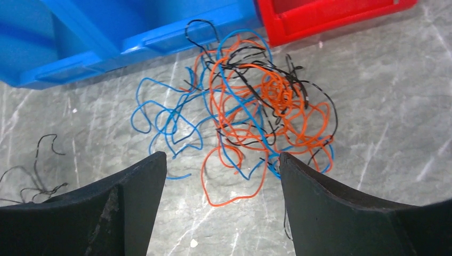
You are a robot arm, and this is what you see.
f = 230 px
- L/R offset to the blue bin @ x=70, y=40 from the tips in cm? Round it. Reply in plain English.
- It comes to 22 centimetres left.
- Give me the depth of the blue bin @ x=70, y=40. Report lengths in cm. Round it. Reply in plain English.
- Depth: 32 centimetres.
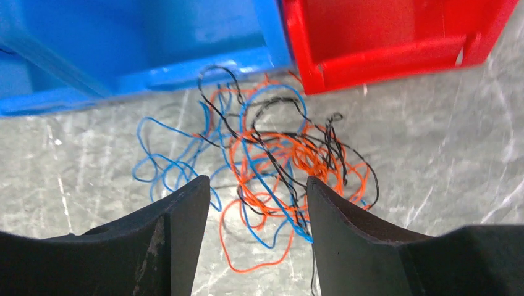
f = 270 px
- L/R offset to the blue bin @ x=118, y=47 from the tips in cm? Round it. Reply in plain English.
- It comes to 12 centimetres left.
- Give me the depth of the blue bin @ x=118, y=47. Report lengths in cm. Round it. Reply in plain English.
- Depth: 22 centimetres.
